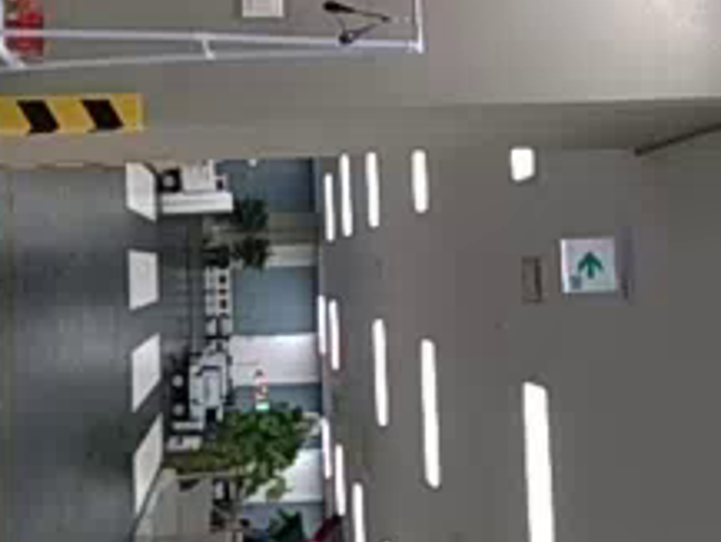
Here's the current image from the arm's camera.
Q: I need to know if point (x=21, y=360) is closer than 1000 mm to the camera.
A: no
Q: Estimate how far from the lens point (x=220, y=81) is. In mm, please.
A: Depth: 2016 mm.
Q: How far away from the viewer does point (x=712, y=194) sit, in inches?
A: Its depth is about 103.7 in.
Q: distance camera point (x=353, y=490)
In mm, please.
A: 8618 mm or so.
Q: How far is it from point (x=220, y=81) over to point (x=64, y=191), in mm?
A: My estimate is 2598 mm.
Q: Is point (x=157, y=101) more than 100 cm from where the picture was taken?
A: yes
